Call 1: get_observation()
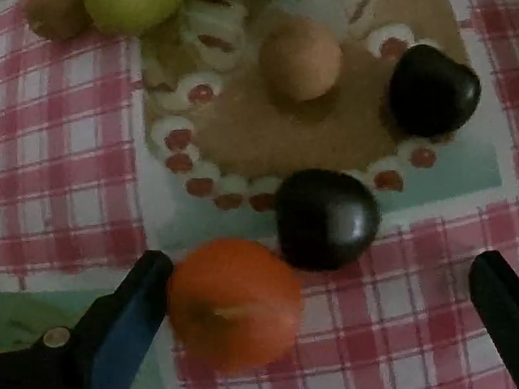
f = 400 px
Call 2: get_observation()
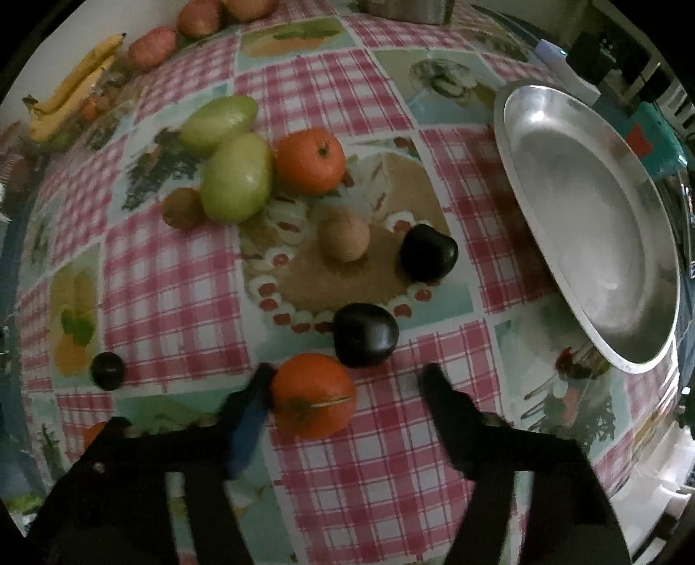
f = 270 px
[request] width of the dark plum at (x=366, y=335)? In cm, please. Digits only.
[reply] 2.8
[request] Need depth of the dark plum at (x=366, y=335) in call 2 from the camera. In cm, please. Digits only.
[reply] 10.7
